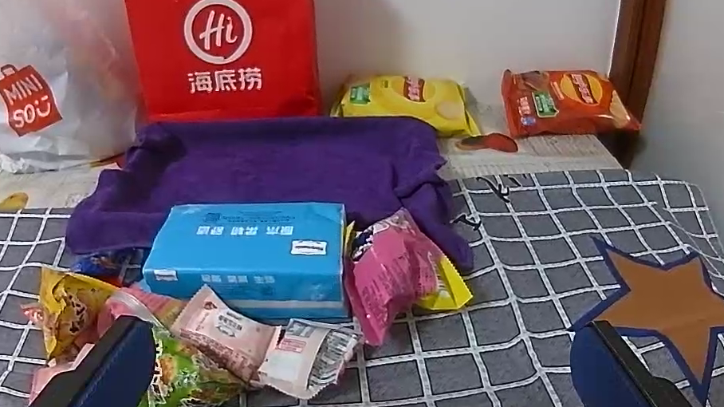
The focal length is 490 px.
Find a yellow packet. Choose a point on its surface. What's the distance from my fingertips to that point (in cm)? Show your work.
Where the fingertips would meet: pixel (367, 317), depth ≈ 12.9 cm
Yellow packet: pixel (434, 100), depth ≈ 63.4 cm
Forward = object depth − fingertip depth = 63.4 − 12.9 = 50.5 cm
Right of the fingertips ≈ 9.2 cm
Down from the fingertips ≈ -14.3 cm
Distance = √(forward² + right² + down²) = √(50.5² + 9.2² + (-14.3)²) = 53.3 cm
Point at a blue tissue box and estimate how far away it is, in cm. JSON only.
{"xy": [271, 258], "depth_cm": 35.2}
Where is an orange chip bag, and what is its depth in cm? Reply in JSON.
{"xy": [541, 100], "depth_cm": 63.2}
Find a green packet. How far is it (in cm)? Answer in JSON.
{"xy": [186, 385], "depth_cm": 26.5}
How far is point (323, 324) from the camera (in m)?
0.37
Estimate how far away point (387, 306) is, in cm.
33.1
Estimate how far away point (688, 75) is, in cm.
55.0
